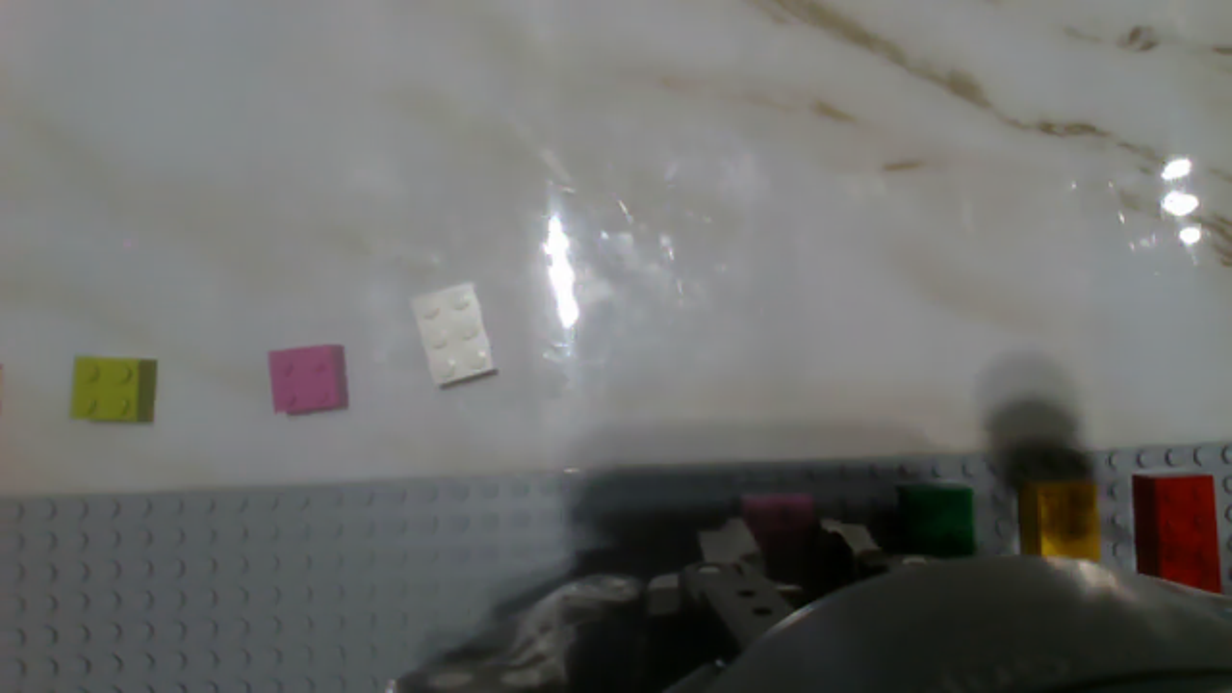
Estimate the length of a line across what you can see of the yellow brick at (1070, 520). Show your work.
Real span ≈ 2.0 cm
Edges: (1021, 520), (1098, 520)
Span in the image = 1098 - 1021 = 77 px
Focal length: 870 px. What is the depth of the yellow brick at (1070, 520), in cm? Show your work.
Depth = focal length · real span / span in the image = 870 · 2.0 / 77 = 22.6 cm
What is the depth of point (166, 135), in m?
0.23
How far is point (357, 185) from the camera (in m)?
0.23
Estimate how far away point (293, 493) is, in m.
0.23
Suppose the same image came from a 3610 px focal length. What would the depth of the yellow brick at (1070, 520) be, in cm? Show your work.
Depth = focal length · real span / span in the image = 3610 · 2.0 / 77 = 93.8 cm
